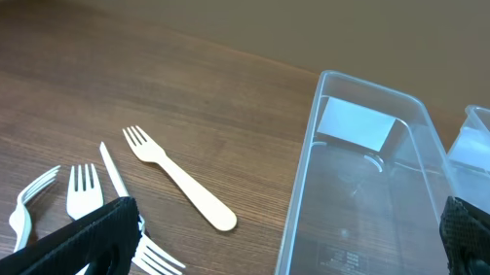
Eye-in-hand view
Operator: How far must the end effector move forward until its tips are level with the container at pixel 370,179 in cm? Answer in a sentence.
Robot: The approach-axis offset between the TCP and the container at pixel 370,179 is 24.0 cm.
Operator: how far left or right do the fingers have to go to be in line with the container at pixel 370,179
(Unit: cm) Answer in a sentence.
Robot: I need to move sideways to line up with the container at pixel 370,179, and the move is 9.8 cm right.
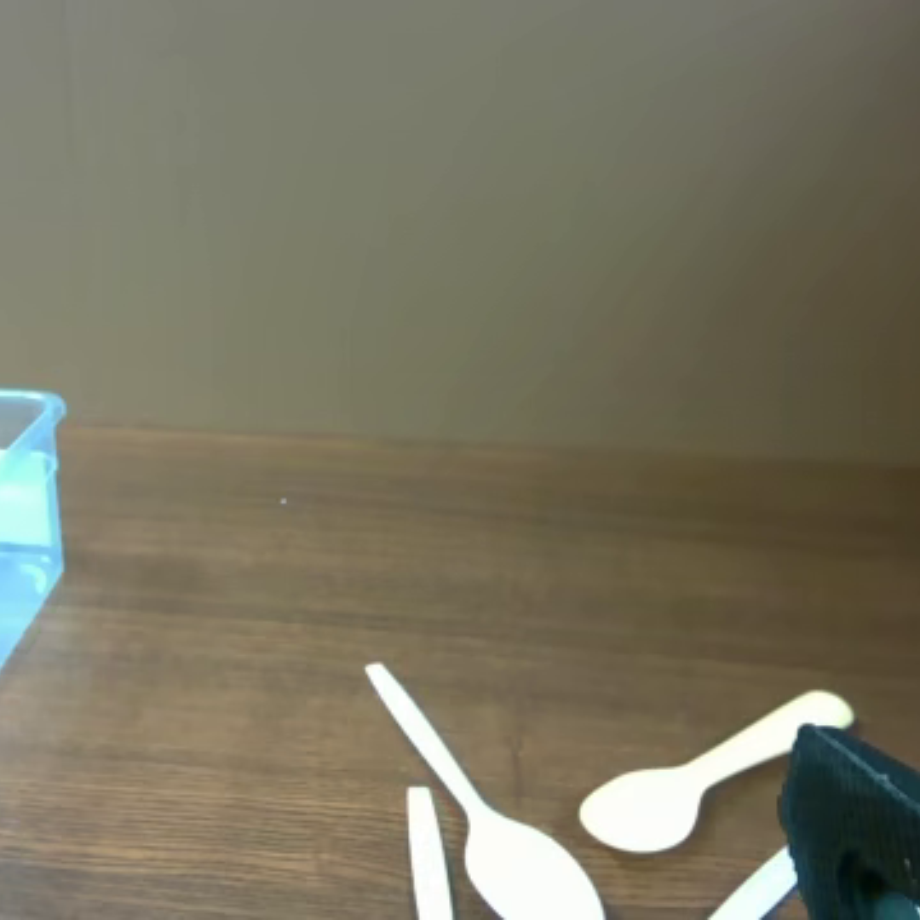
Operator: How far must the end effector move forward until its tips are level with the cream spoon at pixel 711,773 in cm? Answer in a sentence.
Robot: The approach-axis offset between the TCP and the cream spoon at pixel 711,773 is 18.7 cm.
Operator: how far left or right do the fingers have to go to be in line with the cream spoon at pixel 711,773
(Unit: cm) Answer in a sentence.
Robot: I need to move sideways to line up with the cream spoon at pixel 711,773, and the move is 13.6 cm right.
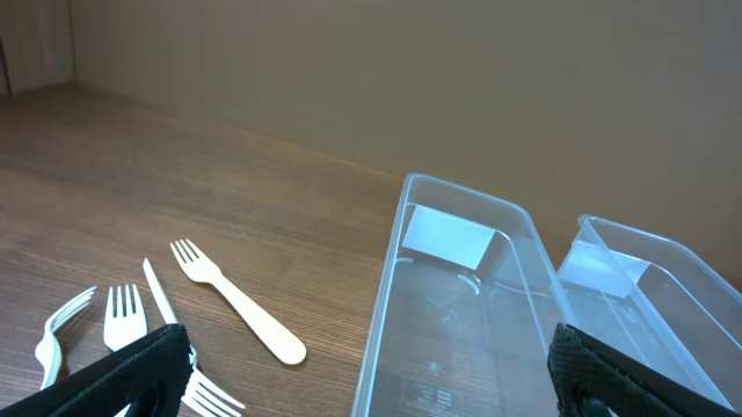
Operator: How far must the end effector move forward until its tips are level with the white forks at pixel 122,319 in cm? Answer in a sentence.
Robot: The approach-axis offset between the TCP and the white forks at pixel 122,319 is 13.7 cm.
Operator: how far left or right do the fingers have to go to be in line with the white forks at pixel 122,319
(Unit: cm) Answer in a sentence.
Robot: I need to move sideways to line up with the white forks at pixel 122,319, and the move is 18.1 cm left.
